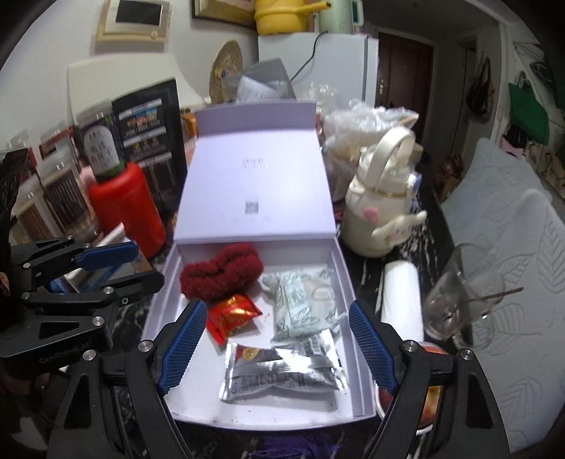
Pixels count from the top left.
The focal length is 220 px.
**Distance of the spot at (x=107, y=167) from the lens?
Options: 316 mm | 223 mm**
223 mm

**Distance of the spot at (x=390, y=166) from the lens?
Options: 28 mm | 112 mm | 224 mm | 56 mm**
224 mm

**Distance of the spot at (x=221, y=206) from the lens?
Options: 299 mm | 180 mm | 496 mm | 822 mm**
299 mm

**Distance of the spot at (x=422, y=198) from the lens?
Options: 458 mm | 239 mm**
458 mm

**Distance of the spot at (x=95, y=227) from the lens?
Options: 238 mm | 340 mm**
238 mm

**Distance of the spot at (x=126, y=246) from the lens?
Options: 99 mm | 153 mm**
153 mm

